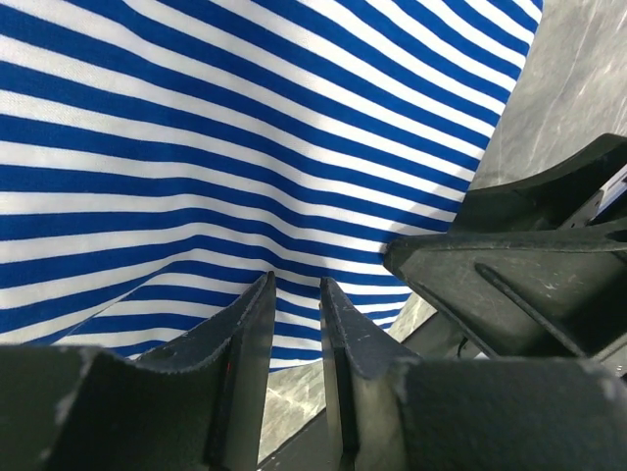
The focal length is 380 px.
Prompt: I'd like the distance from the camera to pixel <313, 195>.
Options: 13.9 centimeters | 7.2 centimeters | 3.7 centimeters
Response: 13.9 centimeters

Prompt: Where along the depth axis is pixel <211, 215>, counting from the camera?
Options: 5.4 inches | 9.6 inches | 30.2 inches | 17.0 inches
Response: 5.4 inches

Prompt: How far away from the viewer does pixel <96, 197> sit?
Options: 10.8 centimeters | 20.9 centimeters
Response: 10.8 centimeters

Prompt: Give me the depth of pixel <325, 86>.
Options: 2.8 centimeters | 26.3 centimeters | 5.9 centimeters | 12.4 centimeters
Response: 12.4 centimeters

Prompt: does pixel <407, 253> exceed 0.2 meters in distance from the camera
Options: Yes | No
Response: No

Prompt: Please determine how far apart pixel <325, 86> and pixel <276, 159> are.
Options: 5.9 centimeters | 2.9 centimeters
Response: 2.9 centimeters

